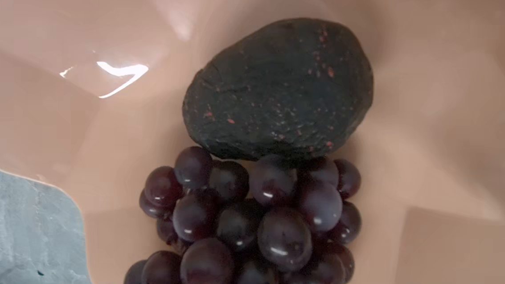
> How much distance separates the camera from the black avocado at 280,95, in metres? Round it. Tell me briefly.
From the viewpoint of this photo, the black avocado at 280,95 is 0.11 m away.
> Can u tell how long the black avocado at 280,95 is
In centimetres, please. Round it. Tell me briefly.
The real-world length of the black avocado at 280,95 comes to approximately 7 cm.
